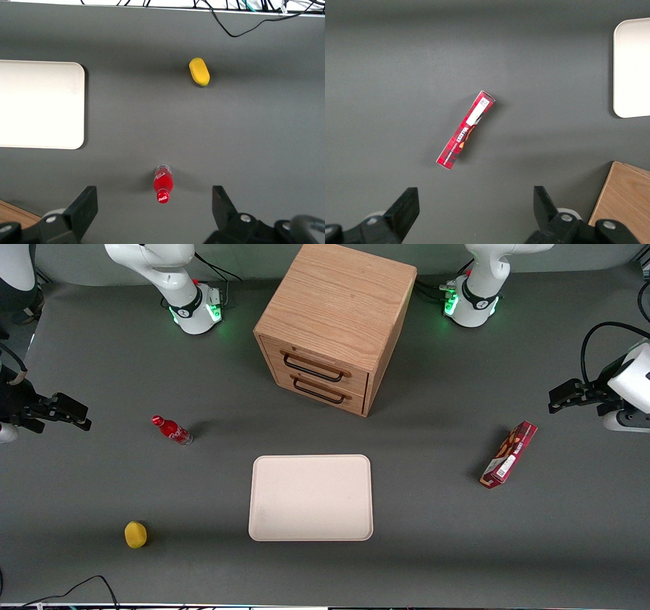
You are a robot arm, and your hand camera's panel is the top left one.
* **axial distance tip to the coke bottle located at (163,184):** 0.310 m
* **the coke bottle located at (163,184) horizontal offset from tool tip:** right 0.005 m
